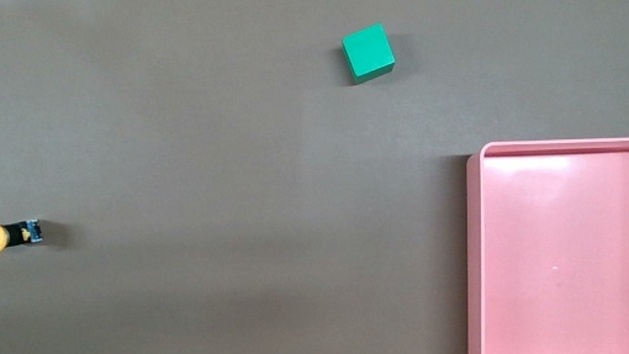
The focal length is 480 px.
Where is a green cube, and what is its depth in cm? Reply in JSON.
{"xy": [366, 48], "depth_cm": 55.5}
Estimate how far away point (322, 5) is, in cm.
60.1
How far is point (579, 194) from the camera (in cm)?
60.3
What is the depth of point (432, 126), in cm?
60.8
